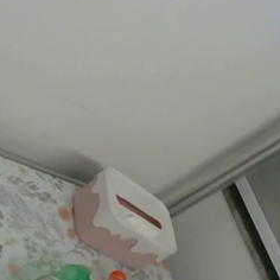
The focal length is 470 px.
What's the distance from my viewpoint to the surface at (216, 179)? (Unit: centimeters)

Estimated at 106.8 cm.

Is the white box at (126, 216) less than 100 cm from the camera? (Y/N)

Y

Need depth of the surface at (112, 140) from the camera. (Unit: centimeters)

Roughly 91.3 cm.

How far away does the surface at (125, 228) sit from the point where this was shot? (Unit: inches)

30.8 in from the camera.

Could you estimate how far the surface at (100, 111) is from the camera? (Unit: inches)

The depth is 32.8 in.

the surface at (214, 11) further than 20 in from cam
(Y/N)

Y

